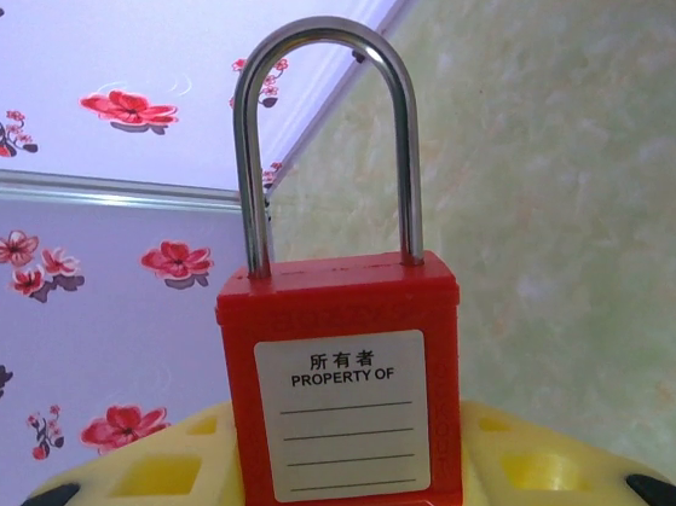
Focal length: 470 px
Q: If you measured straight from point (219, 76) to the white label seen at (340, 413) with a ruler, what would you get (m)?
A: 0.588 metres
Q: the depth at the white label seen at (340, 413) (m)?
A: 0.078 metres
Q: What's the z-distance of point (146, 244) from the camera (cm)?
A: 79.9 centimetres
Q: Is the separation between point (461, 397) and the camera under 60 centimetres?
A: Yes
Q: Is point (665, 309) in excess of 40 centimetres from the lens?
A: No
